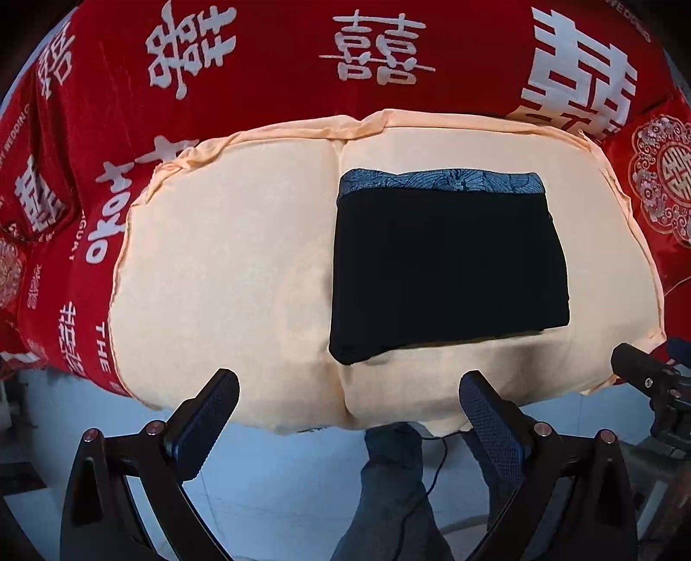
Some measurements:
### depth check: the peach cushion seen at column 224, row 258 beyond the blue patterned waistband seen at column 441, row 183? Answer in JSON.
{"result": true}

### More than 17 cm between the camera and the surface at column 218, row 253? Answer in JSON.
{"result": true}

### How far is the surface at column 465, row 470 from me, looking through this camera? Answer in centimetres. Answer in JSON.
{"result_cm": 69.6}

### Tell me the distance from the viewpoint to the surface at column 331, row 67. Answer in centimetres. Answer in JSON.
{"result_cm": 32.5}

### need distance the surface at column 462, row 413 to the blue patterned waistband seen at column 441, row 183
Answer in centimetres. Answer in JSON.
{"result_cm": 30.5}

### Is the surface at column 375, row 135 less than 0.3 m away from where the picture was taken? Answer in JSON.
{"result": false}

